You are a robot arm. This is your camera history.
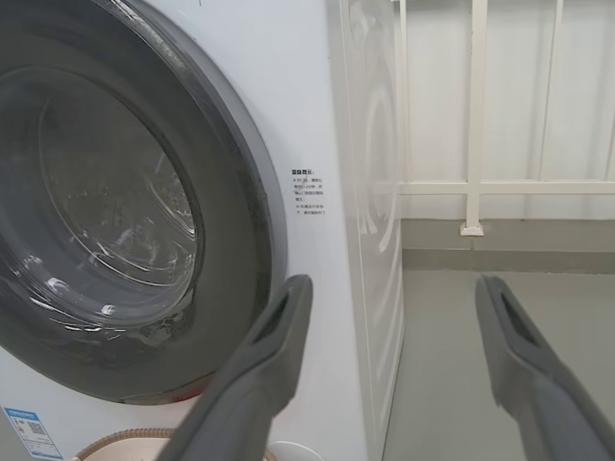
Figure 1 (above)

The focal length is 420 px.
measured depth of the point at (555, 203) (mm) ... 1310
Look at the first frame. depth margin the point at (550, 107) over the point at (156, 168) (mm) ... 667
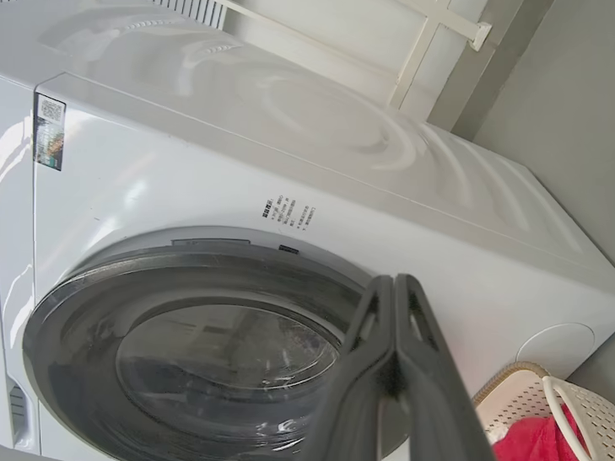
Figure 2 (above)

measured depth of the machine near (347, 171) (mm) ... 471
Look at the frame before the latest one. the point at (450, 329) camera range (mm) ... 954
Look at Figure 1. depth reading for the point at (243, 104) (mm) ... 407
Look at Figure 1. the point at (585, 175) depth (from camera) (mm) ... 1214
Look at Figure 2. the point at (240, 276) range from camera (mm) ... 425
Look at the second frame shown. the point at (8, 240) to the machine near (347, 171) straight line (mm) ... 356
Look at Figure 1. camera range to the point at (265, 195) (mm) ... 400
